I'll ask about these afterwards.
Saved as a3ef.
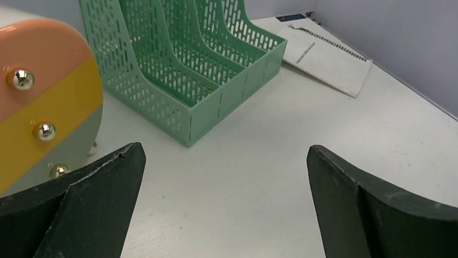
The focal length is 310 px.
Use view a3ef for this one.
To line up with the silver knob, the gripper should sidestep left.
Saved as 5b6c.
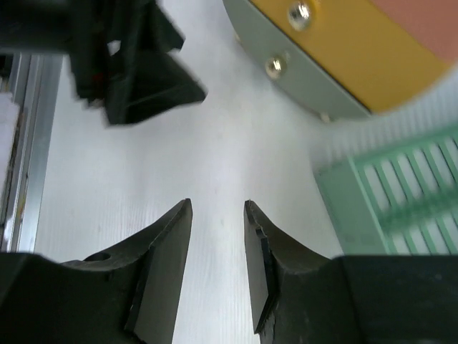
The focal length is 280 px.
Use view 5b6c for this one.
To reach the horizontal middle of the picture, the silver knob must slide left.
